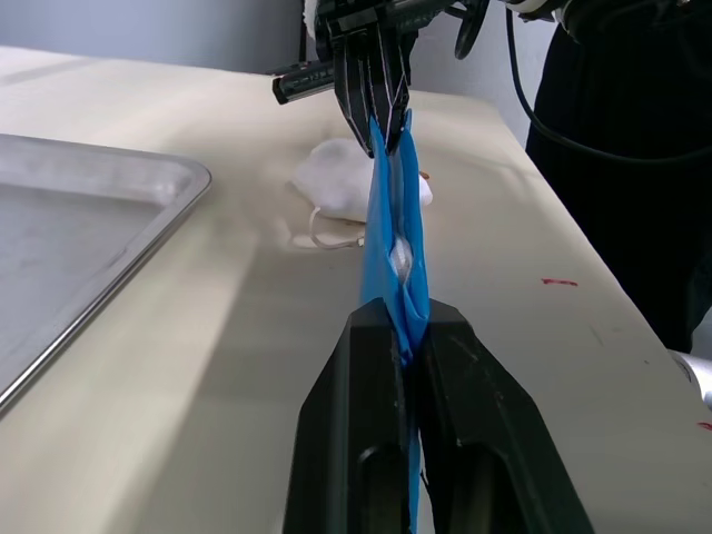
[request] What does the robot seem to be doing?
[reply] It seems to be handling a thin blue item with two grippers, perhaps to open it or pass it across.
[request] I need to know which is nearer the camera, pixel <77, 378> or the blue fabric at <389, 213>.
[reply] The blue fabric at <389, 213>.
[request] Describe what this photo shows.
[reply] Two dark robot grippers hold a piece of thin blue material upright above a pale tabletop. A white pouch-like item with a cord lies behind it, and part of a shallow metal tray is visible on the left. A dark shape and a black cable can be seen on the right.
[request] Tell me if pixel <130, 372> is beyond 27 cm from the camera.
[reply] No.
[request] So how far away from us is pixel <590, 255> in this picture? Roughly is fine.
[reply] 27 cm.
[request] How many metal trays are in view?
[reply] There is one metal tray.
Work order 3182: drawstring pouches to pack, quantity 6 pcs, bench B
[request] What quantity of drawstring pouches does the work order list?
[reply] 6 pcs
